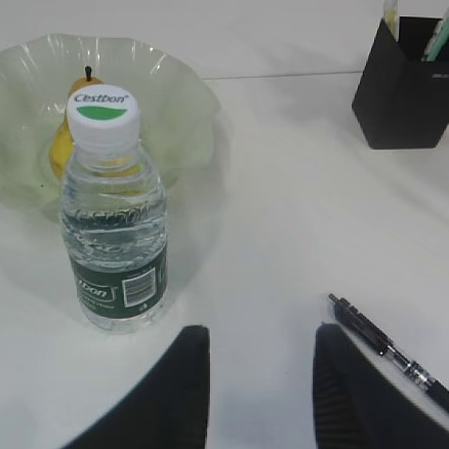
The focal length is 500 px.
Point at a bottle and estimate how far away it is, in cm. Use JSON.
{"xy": [114, 215], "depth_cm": 26.0}
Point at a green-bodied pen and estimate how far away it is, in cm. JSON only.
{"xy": [444, 26], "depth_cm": 47.8}
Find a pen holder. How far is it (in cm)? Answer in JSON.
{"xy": [408, 97], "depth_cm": 46.3}
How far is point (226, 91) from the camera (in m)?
0.542
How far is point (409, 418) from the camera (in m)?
0.079
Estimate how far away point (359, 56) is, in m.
0.618
